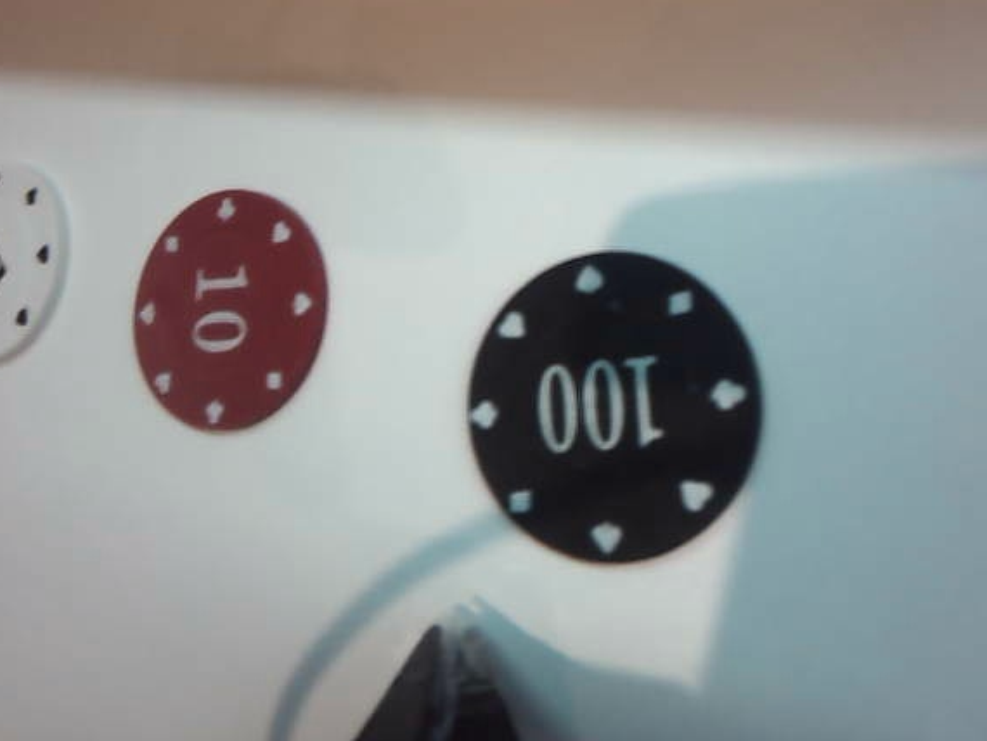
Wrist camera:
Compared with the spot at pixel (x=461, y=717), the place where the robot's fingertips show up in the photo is higher.
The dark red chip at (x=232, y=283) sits 129 mm from the camera.
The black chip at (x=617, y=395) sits 103 mm from the camera.
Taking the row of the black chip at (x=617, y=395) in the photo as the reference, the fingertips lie below it.
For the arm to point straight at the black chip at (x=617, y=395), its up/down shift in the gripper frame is 20 mm up.
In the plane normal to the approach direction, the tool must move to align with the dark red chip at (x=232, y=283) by 40 mm left and 20 mm up.
